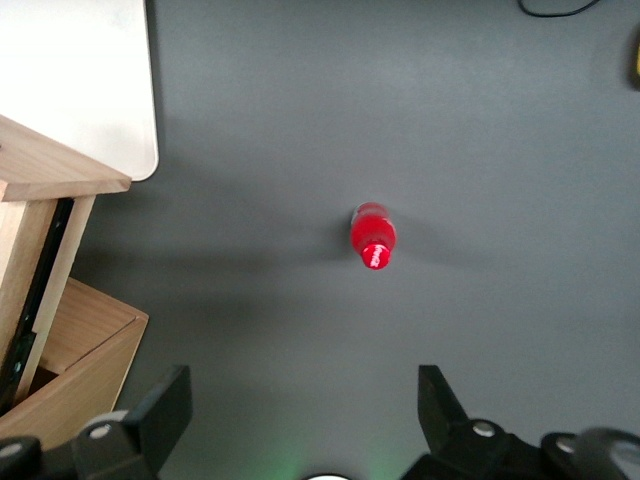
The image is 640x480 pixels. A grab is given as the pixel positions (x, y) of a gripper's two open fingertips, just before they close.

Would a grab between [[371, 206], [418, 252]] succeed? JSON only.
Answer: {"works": false, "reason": "slips"}

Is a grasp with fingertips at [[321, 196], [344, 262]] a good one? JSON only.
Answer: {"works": false, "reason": "misses"}

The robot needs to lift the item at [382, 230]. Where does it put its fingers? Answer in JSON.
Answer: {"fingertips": [[355, 256], [397, 240]]}

